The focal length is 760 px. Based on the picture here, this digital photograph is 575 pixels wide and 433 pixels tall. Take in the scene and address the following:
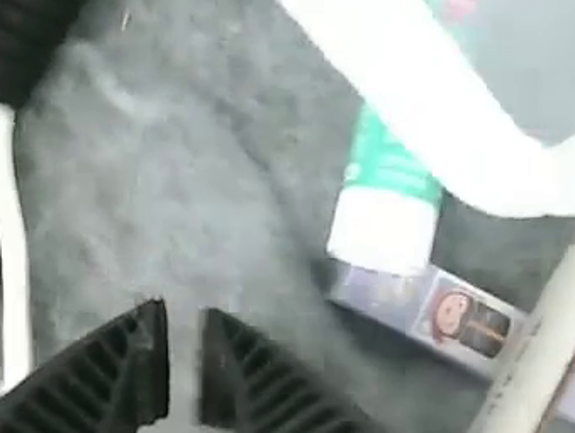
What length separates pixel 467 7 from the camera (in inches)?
6.93

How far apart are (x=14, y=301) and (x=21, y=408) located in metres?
0.074

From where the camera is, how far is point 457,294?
16.9 cm

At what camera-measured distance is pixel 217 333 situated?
124mm

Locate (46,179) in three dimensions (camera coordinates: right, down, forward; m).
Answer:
(-0.055, -0.008, 0.170)

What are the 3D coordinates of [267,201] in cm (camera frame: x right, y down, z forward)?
(-0.5, -0.4, 17.6)

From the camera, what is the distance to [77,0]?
0.551ft

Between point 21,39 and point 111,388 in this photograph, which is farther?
point 21,39

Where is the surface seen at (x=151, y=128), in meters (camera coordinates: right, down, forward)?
(-0.031, -0.020, 0.172)

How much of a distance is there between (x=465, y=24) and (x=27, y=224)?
0.109 m

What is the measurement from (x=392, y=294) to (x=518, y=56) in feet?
0.203

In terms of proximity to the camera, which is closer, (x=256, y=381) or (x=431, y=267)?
(x=256, y=381)

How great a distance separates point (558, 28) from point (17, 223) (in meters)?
0.131

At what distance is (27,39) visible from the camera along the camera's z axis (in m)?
0.166

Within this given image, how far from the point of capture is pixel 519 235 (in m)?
0.184

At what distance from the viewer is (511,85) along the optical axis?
180 mm

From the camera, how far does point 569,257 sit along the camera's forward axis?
172mm

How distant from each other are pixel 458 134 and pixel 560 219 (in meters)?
0.053

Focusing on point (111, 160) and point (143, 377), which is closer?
point (143, 377)

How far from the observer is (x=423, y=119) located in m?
0.149

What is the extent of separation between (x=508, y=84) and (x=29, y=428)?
0.428ft
